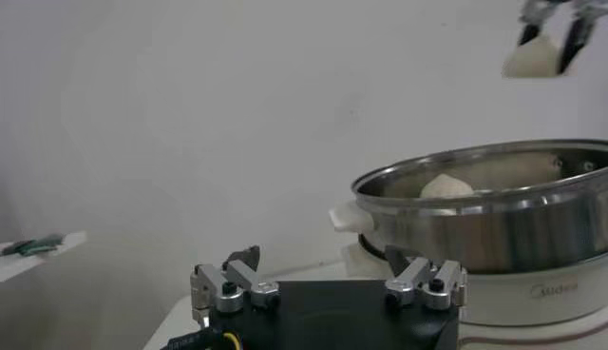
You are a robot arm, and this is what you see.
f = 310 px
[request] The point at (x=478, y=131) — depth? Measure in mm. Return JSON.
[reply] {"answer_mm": 688}
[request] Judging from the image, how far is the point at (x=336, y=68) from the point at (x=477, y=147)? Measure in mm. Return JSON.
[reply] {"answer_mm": 323}
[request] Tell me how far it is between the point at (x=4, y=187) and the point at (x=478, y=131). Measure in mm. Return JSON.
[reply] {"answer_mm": 1053}
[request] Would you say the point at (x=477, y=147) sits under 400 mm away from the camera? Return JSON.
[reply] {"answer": false}
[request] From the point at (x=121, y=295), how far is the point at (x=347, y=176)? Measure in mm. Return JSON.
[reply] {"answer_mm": 596}
